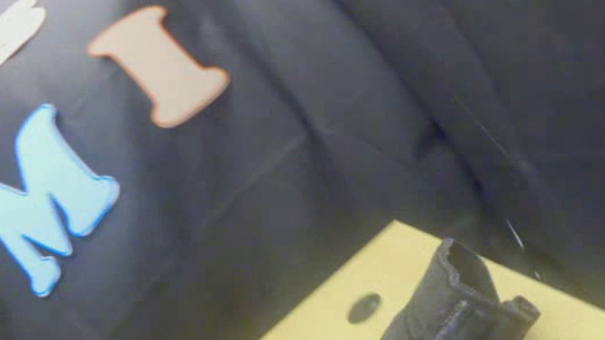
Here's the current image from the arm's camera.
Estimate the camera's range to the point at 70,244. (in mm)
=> Approximately 663mm.
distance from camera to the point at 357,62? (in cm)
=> That's 72.8cm.
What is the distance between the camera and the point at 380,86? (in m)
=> It's 0.734m away.
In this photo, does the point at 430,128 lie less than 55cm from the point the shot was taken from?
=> Nope
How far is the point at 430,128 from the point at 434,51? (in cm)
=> Around 21.7cm.
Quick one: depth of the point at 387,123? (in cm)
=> It's roughly 73.6cm from the lens.
